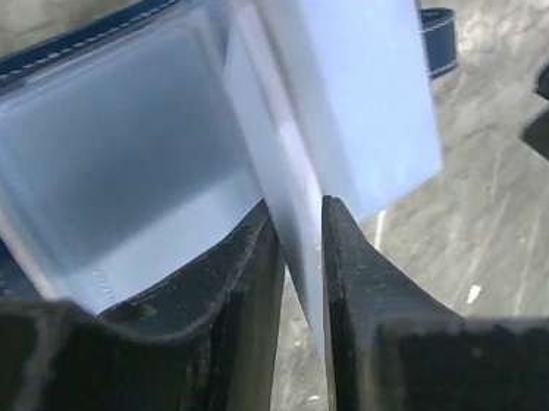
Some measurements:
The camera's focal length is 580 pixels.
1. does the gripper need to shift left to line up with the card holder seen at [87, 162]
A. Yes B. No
A.
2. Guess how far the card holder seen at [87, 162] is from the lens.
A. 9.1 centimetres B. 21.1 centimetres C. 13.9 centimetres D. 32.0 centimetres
C.
